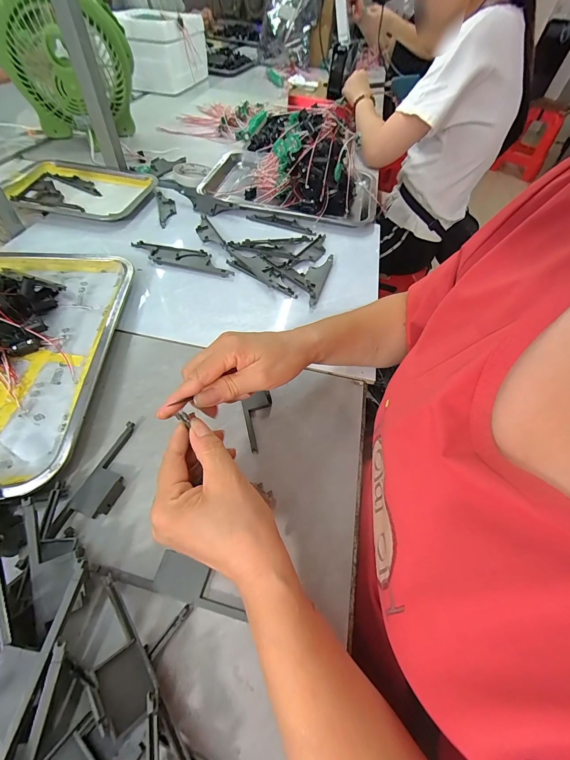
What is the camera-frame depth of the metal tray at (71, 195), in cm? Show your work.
Edge pixels: (8, 182), (148, 197)
Physical size across the line of sight ≈ 27.1 cm
Apparent size = √((148 − 8)² + (197 − 182)²) = 141 px
Focal length ≈ 310 px
Depth = focal length × physical size / apparent size = 310 × 27.1 / 141 = 59.6 cm
